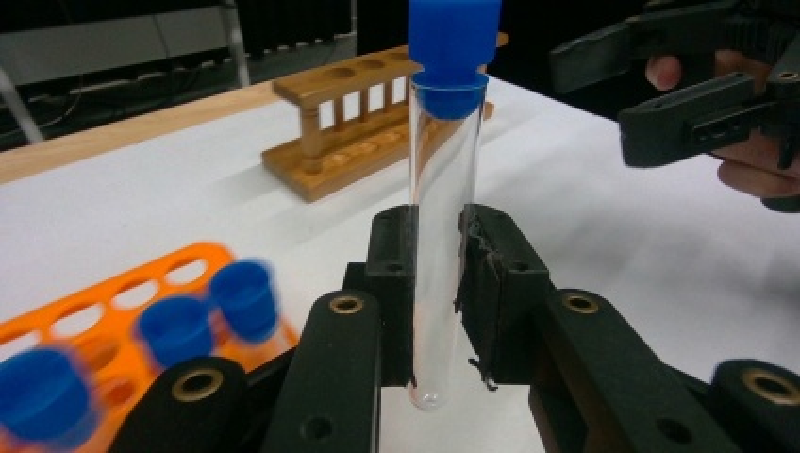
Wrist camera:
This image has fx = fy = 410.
How wide is the blue cap located at [240, 289] from the gripper's point of view?

About 1.3 centimeters.

Work out how far the blue-capped test tube located at [453, 23] is from the camera's viewpoint.

About 5.8 centimeters.

What's the span of the blue cap located at [240, 289] along its longest direction?

About 2.1 centimeters.

Camera-to-blue cap located at [240, 289] range?

About 10.4 centimeters.

